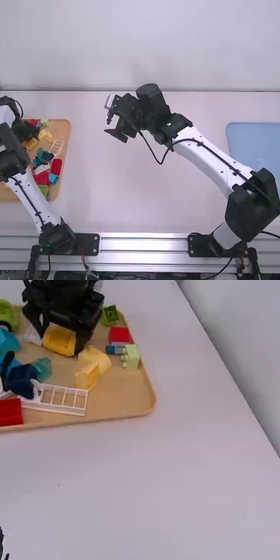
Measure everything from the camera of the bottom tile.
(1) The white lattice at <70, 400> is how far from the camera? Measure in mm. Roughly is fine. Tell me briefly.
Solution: Somewhere near 462mm.
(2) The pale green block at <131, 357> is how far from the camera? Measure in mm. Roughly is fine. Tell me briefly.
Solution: Somewhere near 510mm.
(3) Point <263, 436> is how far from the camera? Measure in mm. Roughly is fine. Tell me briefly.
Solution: Somewhere near 514mm.
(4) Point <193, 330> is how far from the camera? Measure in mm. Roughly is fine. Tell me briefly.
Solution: Somewhere near 650mm.
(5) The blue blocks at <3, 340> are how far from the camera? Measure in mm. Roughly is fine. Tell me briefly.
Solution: Somewhere near 473mm.
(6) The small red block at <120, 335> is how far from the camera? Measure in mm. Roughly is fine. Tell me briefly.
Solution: Somewhere near 547mm.
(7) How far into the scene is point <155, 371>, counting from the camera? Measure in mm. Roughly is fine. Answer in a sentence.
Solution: Its depth is about 549mm.
